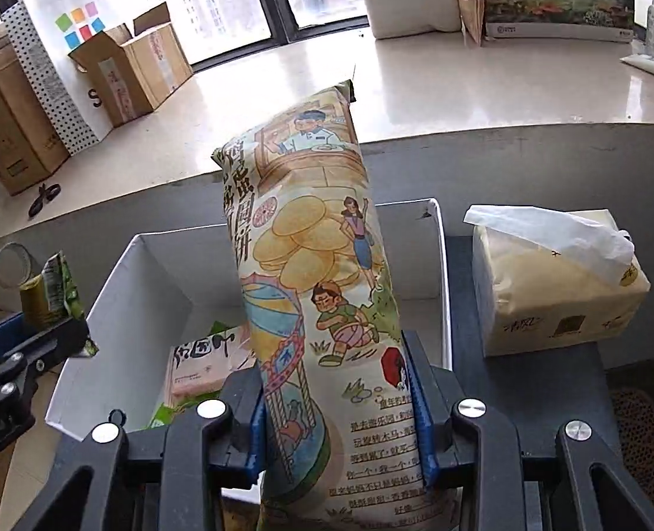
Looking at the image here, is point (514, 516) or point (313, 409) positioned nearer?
point (514, 516)

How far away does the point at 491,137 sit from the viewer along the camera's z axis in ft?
0.93

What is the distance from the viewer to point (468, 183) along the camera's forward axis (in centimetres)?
32.1

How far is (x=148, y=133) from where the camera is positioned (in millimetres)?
531

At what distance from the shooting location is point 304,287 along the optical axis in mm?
95

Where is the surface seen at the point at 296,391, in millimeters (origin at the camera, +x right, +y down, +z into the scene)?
(-8, 31, 86)

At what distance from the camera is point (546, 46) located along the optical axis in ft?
1.29

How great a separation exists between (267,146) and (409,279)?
0.22 m

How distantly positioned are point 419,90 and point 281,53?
0.43 m

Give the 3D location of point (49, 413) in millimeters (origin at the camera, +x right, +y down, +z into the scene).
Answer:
(-219, 120, 205)

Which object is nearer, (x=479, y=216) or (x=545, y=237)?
(x=545, y=237)

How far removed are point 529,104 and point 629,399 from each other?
0.82m

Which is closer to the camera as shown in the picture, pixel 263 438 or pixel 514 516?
pixel 514 516

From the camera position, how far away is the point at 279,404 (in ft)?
0.28

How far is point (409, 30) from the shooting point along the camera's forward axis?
0.52 meters

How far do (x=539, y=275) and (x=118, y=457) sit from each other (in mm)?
256

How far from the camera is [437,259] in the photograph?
11.22 inches

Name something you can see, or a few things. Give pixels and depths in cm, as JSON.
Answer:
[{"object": "blue-grey cloth table", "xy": [521, 370], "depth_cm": 26.1}, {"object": "tall cartoon-printed cracker bag", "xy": [327, 311], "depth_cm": 9.1}, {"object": "tissue pack", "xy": [550, 287], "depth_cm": 21.8}]
